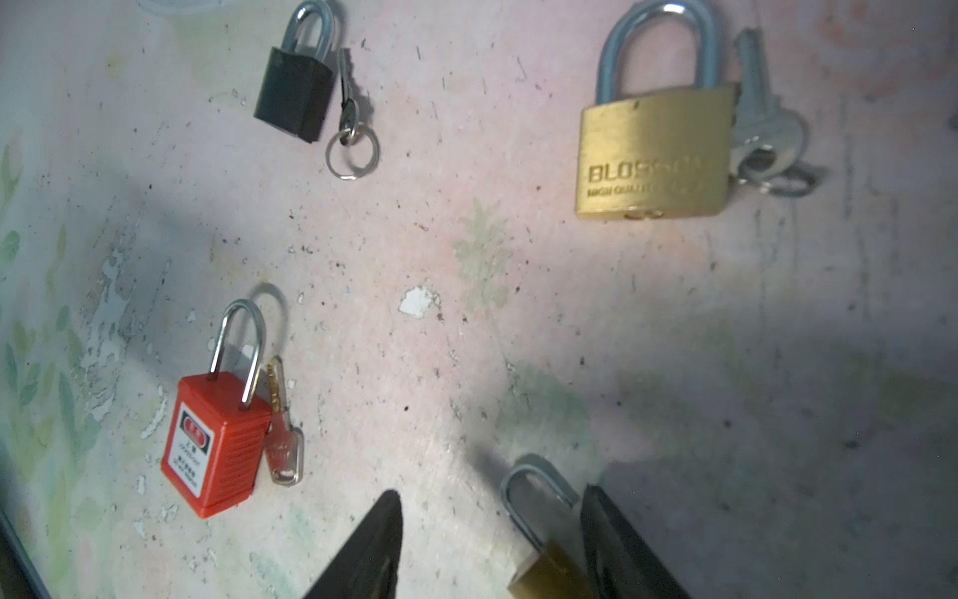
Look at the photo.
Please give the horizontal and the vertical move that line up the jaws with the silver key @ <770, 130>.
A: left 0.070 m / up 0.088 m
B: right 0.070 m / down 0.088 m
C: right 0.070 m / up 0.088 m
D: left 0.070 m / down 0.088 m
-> C
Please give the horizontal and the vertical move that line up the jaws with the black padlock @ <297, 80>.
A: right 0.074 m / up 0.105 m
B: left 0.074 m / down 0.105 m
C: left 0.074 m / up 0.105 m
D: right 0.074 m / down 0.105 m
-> C
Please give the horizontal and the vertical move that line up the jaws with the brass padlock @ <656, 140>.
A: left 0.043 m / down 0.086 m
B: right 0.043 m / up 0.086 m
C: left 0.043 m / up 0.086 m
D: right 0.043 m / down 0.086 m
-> B
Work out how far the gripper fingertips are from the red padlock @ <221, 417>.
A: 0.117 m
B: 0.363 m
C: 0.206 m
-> A
